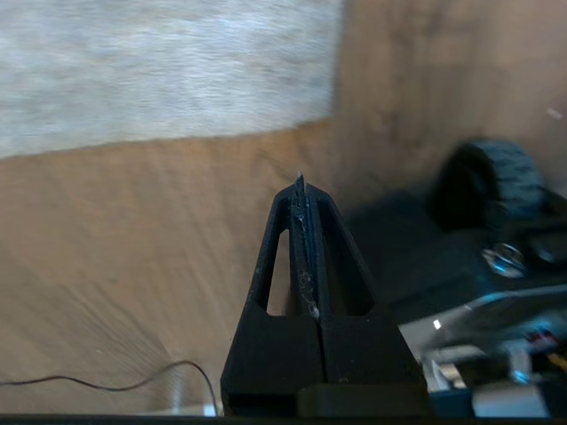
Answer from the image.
the base wheel seen at (488, 177) range from camera:
47.7 cm
line length the base wheel seen at (488, 177) to the point at (487, 200):
3.1 cm
more remote of the point at (34, 39) and the point at (487, 200):
The point at (487, 200)
camera-to-point at (288, 75) distance:
41.8 cm
